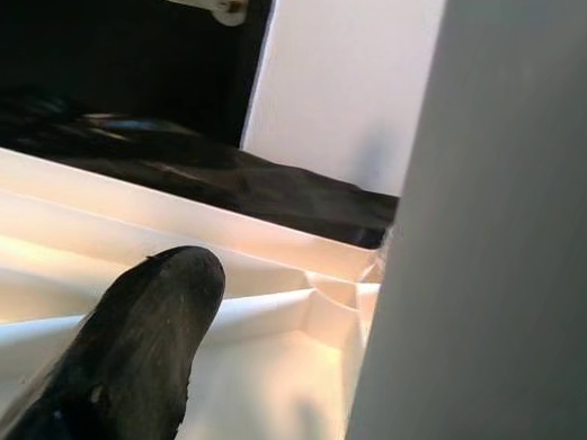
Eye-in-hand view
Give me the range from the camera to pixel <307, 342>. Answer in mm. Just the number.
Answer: 268
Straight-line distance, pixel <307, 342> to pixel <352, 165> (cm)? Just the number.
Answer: 34.5
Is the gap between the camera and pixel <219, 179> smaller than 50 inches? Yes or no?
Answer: yes
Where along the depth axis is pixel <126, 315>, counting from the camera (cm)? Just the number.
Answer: 6.8
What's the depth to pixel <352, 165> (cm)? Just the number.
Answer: 57.6
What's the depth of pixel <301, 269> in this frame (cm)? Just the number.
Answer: 27.5
